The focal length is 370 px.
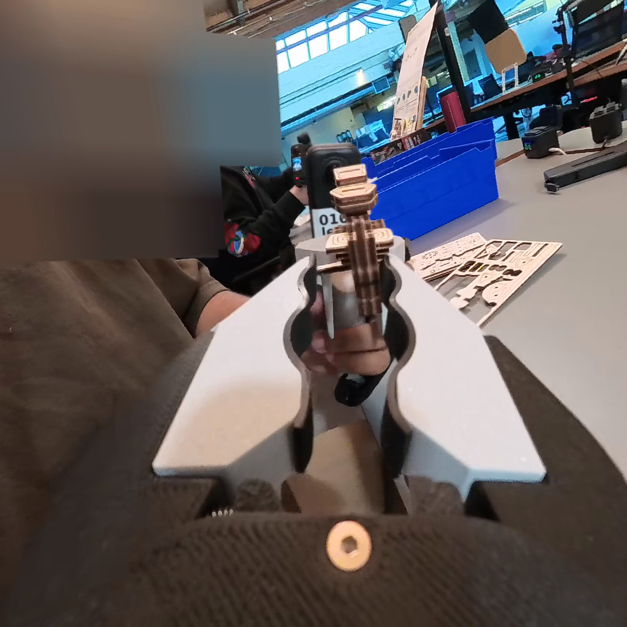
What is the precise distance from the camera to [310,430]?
80 mm

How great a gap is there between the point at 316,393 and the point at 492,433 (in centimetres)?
30.2

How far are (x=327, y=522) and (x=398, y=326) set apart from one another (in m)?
0.057

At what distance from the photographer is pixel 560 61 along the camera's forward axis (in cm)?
204.3

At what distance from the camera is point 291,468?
0.076 meters

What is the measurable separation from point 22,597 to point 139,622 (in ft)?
0.065

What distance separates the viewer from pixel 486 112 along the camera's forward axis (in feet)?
9.162

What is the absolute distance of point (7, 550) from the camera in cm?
17.7

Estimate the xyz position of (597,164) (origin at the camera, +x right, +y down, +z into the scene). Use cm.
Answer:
(43.0, -22.3, 49.6)

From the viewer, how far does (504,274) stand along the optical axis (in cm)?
37.1

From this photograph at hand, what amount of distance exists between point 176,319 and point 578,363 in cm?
32.8

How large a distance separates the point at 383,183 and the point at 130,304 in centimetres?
63.1

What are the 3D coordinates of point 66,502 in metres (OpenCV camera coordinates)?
(-0.039, 0.030, 0.066)

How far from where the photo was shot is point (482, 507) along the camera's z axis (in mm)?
61

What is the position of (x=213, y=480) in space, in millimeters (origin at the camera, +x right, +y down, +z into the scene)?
(-16, 28, 66)

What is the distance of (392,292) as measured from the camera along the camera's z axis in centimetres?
11.6

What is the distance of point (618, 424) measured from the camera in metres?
0.190

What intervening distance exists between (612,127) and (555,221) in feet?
1.258
